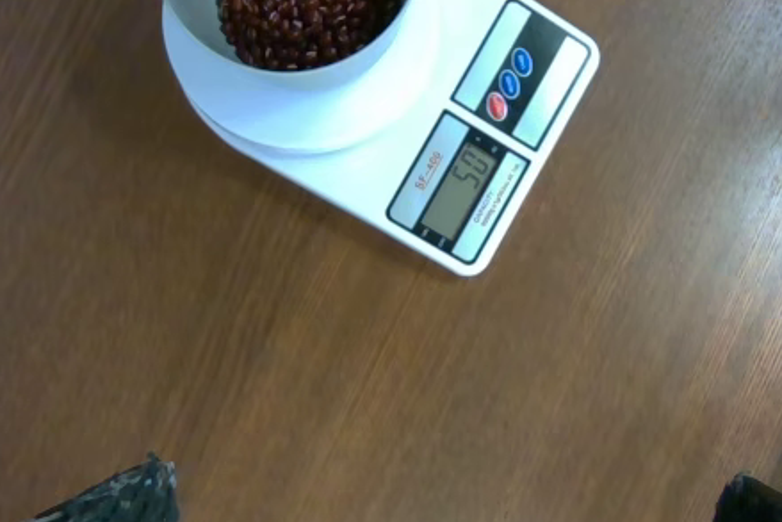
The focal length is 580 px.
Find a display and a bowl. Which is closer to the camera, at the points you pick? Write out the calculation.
Display: pixel (472, 170), depth: about 31.8 cm
Bowl: pixel (198, 20), depth: about 27.0 cm
Depths: 27.0 < 31.8
Closer to the camera: bowl
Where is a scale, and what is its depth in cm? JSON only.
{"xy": [421, 143], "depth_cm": 31.4}
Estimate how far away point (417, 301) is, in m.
0.332
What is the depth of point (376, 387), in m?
0.329
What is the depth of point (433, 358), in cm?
33.0
